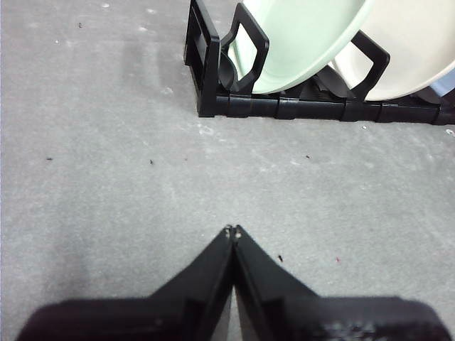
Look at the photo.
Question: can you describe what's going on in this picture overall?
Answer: a black rack holding a few pale plates sits at the top of a speckled grey surface. the dark gripper reaches in from the bottom edge, and most of the surface between them is bare apart from a few tiny specks.

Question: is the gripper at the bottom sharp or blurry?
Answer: it looks blurry, while the surface and rack are clearer.

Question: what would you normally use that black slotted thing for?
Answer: it's normally used for holding plates upright, like for drying or storing them.

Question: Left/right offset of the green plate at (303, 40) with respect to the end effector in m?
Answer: right 0.069

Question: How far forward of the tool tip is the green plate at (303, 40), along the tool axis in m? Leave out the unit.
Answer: 0.228

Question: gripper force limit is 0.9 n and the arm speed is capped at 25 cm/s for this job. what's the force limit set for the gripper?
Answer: 0.9 n

